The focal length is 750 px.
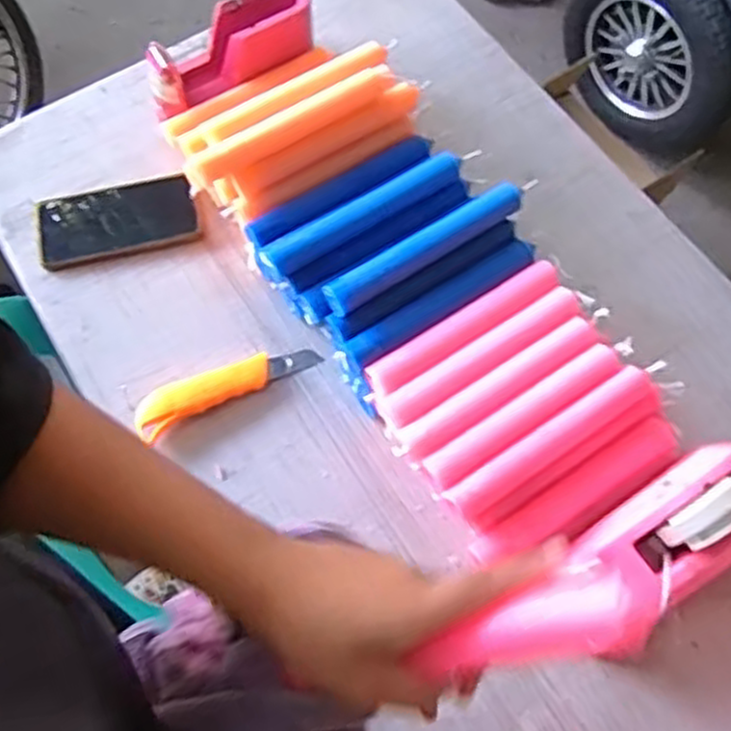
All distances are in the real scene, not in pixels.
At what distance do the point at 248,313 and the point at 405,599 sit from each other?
0.388m

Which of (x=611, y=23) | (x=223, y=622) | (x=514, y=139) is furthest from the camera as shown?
(x=611, y=23)

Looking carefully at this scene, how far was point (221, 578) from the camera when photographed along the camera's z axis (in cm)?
38.5

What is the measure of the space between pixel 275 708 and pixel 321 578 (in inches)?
3.15

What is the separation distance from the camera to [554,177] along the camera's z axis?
0.803 m

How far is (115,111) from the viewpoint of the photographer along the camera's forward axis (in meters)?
0.778

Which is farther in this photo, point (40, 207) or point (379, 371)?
point (40, 207)

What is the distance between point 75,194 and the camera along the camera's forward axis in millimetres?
733

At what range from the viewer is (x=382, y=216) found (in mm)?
663

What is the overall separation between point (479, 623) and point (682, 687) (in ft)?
1.187

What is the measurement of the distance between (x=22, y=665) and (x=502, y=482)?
40.7 centimetres

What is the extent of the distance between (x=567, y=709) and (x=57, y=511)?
1.466 ft

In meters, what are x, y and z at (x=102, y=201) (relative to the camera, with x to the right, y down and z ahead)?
(-0.267, -0.167, 0.735)

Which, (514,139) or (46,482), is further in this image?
(514,139)

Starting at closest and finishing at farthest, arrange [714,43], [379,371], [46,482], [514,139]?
[46,482] → [379,371] → [514,139] → [714,43]

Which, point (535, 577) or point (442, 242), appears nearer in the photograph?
point (535, 577)

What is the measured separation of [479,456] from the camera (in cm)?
61.9

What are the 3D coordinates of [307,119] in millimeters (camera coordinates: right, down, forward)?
(-52, -222, 657)

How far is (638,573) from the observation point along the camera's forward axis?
0.603m

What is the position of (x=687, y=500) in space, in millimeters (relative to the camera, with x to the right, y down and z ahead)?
(242, 98, 611)

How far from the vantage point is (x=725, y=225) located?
1.609 metres

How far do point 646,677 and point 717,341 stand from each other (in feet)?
1.000

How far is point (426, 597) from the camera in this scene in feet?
1.249
